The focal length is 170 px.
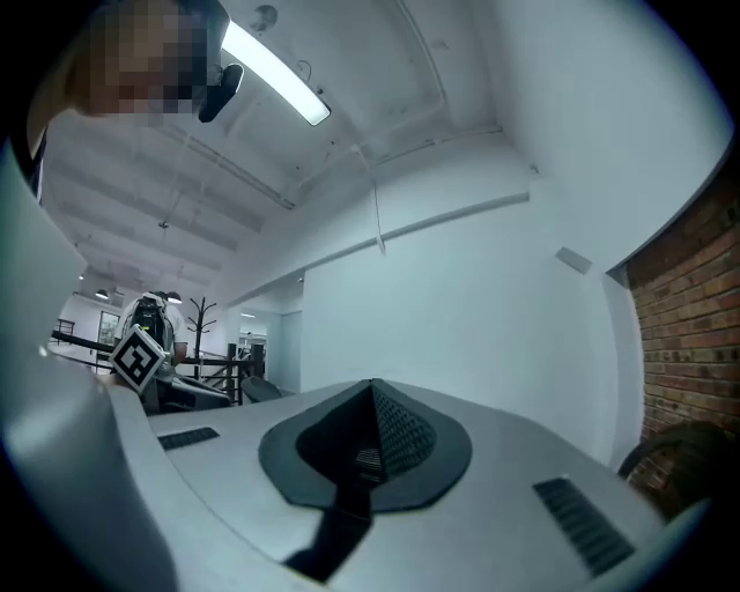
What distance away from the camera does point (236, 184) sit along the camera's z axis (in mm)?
2113

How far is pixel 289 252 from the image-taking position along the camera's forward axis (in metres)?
2.21

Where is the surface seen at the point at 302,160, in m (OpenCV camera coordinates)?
(-0.922, -1.763, 1.874)

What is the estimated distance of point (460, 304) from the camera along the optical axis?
107.5 cm

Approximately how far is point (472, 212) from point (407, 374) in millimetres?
1291

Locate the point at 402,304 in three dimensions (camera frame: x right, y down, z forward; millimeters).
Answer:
(226, 79, 1281)

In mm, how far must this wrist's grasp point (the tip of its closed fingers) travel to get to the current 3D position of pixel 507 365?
1160

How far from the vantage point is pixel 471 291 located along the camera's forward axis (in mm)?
1058

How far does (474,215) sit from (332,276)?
53.77 inches

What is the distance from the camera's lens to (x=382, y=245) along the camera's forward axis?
148.1cm

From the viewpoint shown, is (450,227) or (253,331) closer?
(450,227)

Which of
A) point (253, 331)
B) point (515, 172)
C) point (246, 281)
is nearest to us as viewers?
point (515, 172)

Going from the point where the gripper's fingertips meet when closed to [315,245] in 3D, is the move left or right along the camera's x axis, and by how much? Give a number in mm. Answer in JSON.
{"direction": "left", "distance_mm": 664}

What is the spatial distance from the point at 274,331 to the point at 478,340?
4747 mm

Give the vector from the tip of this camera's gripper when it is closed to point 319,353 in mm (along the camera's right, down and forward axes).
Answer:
(-498, 514, 1479)

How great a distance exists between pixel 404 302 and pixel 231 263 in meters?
4.51

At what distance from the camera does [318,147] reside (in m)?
1.72

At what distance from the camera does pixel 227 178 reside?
1957 mm

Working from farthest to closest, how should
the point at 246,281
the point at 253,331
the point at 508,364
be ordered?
the point at 253,331 → the point at 246,281 → the point at 508,364

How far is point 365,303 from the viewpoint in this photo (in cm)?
144.6

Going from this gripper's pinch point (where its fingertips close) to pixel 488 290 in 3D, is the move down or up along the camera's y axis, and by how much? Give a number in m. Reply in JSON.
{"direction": "up", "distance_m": 0.074}

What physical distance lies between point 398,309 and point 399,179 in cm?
127.8

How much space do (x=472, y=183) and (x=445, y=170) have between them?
29.8 centimetres

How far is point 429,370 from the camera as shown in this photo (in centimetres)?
107.8

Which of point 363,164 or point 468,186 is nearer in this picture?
point 468,186

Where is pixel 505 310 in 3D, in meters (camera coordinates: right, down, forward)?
(0.822, 0.101, 0.923)
